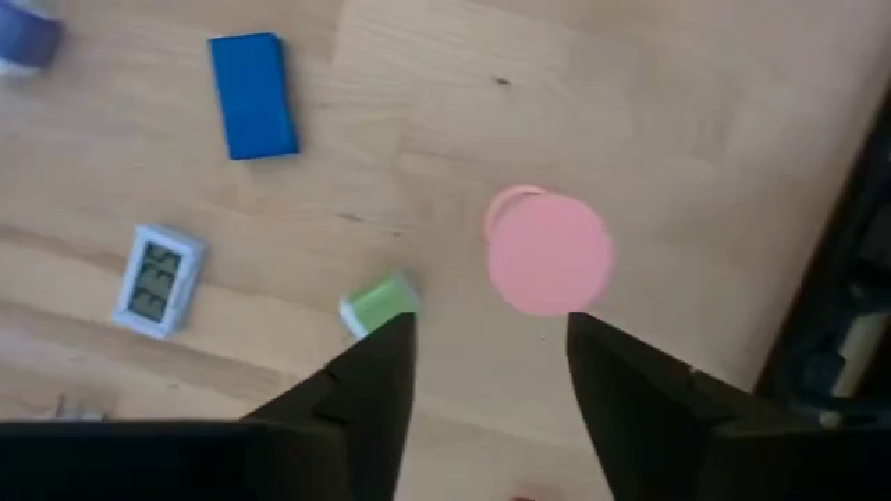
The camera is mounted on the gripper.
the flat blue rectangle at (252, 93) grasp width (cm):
3.3
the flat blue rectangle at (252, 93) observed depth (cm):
21.6
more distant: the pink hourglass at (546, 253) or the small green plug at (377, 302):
small green plug
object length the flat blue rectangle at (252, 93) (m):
0.058
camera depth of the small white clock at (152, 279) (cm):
24.4
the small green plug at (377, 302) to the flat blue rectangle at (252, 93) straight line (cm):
11.8
